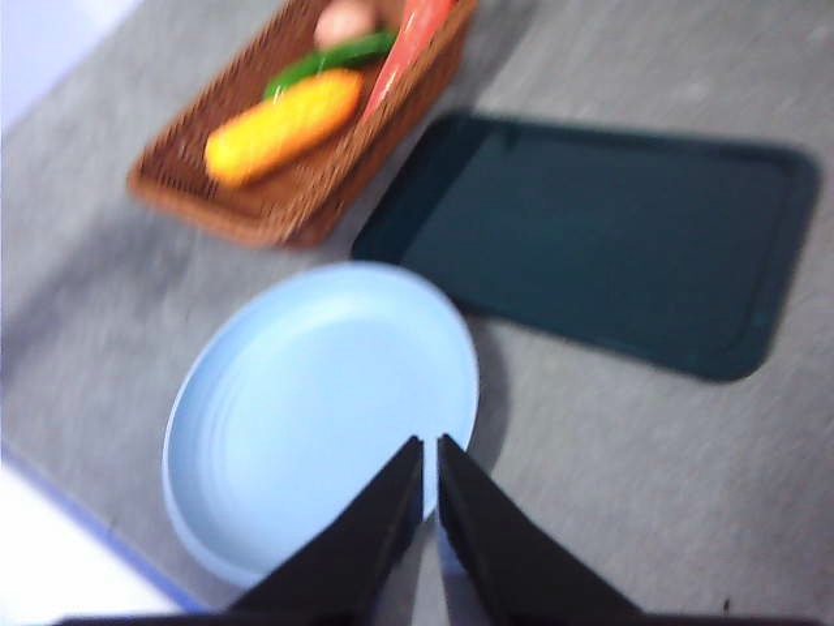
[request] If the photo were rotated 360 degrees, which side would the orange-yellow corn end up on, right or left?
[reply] left
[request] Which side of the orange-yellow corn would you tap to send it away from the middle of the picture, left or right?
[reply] right
